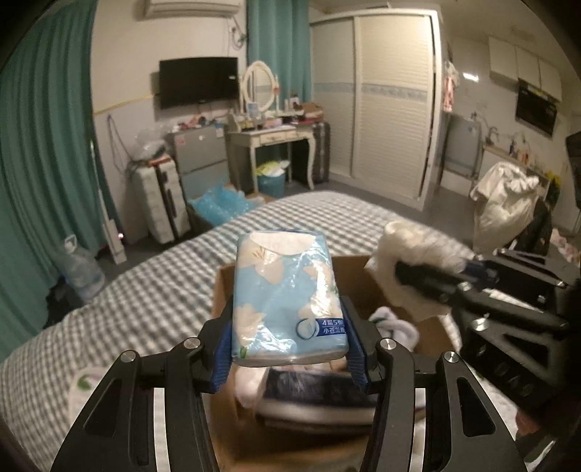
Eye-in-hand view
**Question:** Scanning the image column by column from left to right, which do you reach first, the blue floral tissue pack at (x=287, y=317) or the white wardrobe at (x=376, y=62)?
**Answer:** the blue floral tissue pack

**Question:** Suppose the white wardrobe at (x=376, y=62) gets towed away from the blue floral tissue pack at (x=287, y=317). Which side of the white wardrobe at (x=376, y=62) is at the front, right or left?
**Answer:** right

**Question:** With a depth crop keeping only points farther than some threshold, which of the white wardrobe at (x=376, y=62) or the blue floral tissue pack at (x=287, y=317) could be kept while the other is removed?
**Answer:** the white wardrobe

